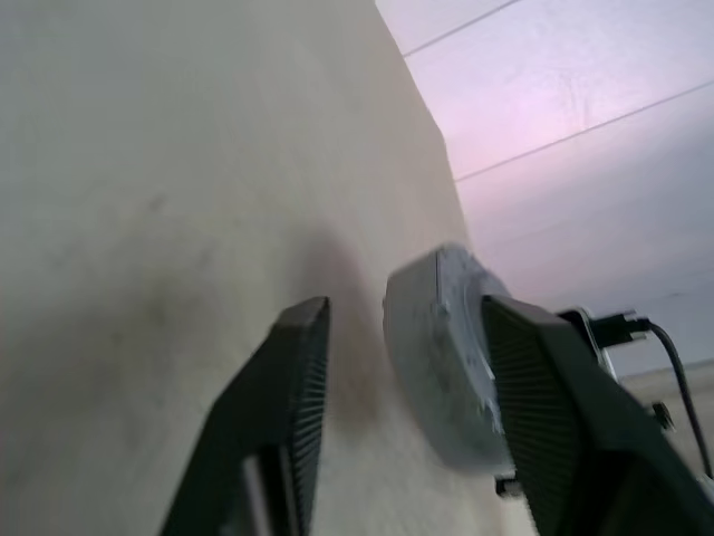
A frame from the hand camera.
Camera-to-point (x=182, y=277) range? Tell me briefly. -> Around 4.9 in.
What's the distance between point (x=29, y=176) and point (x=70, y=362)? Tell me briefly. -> About 1.7 in.
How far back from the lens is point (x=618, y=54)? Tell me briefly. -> Estimated at 26.8 in.
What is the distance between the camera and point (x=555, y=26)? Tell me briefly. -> That's 25.7 in.
